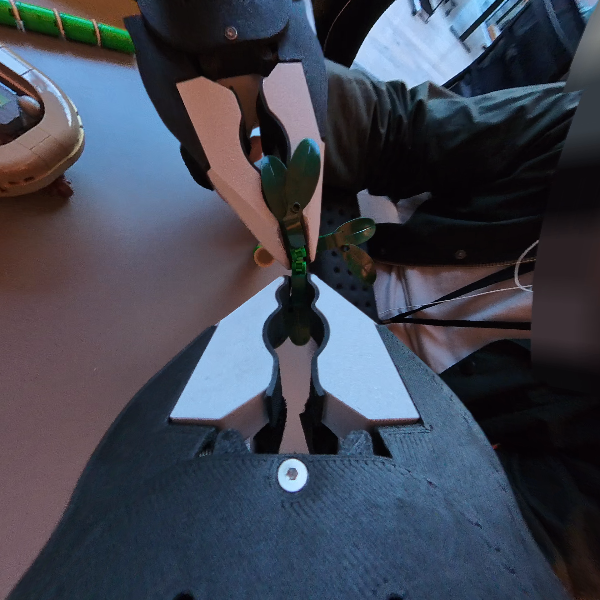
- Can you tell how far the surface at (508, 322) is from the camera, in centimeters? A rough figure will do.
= 29
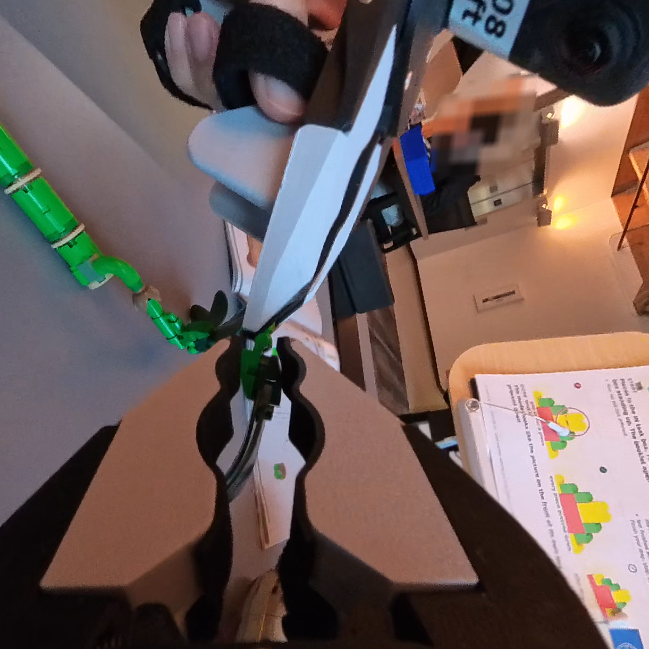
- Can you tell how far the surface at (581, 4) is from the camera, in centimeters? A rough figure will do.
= 17
